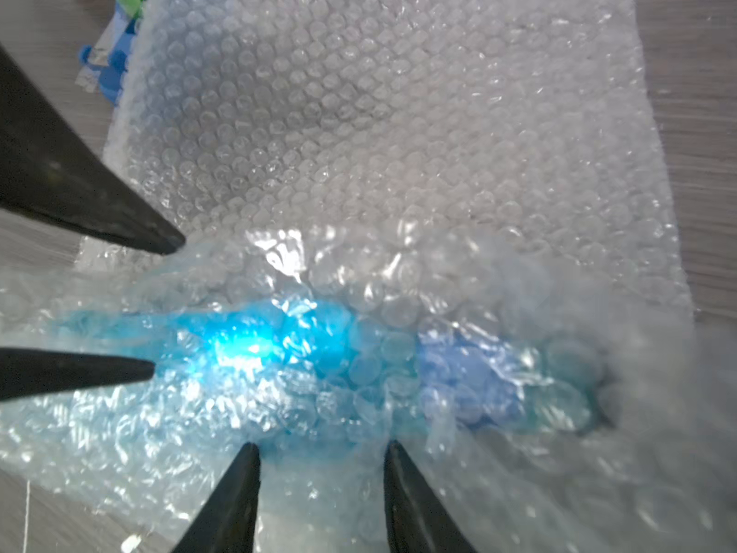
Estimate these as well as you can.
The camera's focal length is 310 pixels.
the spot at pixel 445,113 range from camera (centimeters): 15.2
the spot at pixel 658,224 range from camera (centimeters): 13.0
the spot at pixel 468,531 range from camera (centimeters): 11.4
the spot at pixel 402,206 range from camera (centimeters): 14.1
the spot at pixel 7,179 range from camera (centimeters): 5.3
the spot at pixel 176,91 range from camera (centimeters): 15.0
